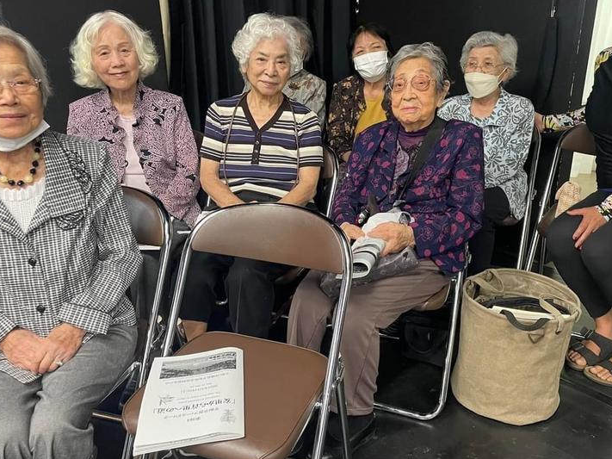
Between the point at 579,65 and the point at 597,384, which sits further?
the point at 579,65

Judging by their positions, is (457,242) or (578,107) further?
(578,107)

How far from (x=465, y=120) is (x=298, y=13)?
1265 millimetres

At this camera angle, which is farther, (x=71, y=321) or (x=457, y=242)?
(x=457, y=242)

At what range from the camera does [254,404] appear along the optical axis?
148 centimetres

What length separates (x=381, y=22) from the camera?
3.91 metres

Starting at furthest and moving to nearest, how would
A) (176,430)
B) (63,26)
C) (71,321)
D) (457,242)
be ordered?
(63,26) → (457,242) → (71,321) → (176,430)

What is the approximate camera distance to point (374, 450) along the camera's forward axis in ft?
6.81

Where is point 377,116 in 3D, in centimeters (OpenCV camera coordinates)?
(38, -60, 297)

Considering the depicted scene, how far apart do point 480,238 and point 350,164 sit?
33.2 inches

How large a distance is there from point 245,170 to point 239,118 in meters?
0.23

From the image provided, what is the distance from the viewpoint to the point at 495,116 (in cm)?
280

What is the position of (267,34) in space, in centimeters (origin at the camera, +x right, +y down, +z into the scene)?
(-17, -84, 242)

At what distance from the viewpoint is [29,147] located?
1641mm

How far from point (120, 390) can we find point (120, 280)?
0.88 metres

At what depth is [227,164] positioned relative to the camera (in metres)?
2.47

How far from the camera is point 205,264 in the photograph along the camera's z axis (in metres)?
2.33

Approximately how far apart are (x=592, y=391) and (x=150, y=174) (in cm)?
210

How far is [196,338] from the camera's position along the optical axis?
5.96 ft

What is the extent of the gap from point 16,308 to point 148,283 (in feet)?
2.03

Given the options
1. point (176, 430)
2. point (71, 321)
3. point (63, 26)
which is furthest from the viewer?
point (63, 26)

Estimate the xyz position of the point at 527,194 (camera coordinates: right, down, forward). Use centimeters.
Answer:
(113, -18, 289)

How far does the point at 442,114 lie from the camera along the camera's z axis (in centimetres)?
302
